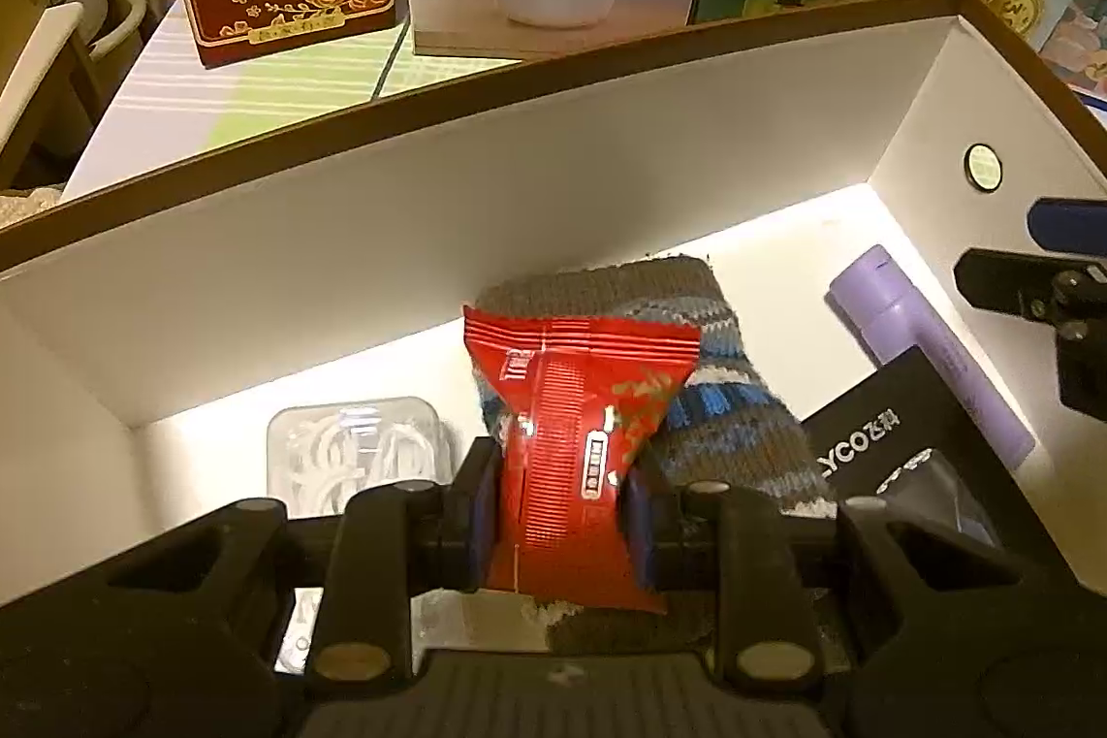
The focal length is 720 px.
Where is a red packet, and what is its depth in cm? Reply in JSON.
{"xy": [585, 388], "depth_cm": 14.0}
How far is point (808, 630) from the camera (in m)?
0.064
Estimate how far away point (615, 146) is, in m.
0.216
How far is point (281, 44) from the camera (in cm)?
33.4
